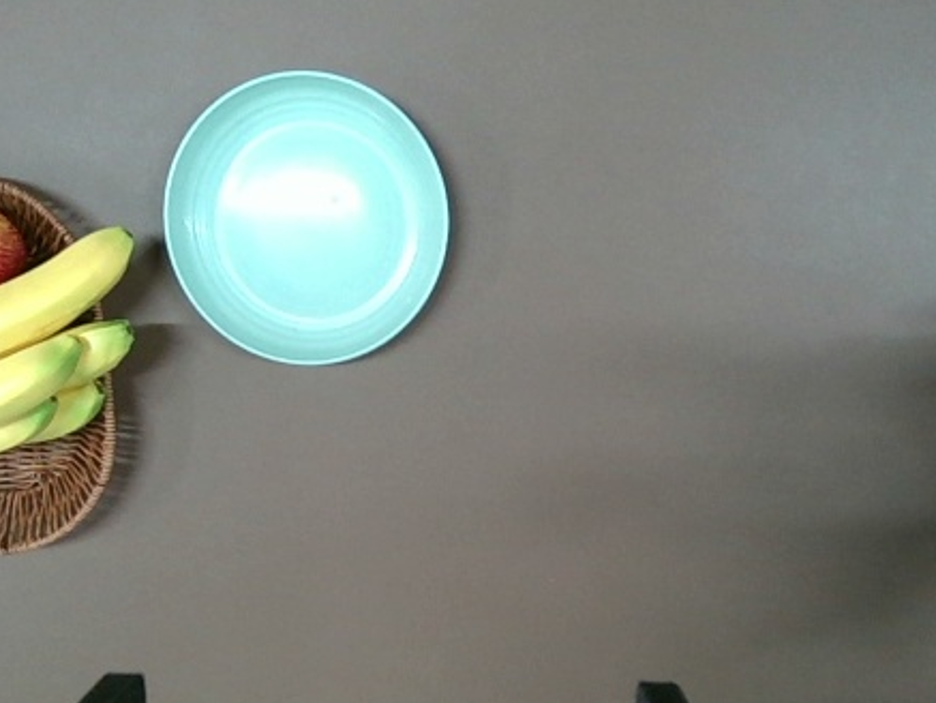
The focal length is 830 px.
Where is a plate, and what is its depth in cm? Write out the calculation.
Location: (305, 191)
Edge pixels: (307, 71), (307, 363)
Size in the image = 363 - 71 = 292 px
Real size ≈ 19.8 cm
Distance from the camera = focal length · real size / size in the image = 830 · 19.8 / 292 = 56.3 cm
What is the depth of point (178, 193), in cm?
57.5
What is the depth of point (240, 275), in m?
0.598
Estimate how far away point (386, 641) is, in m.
0.662
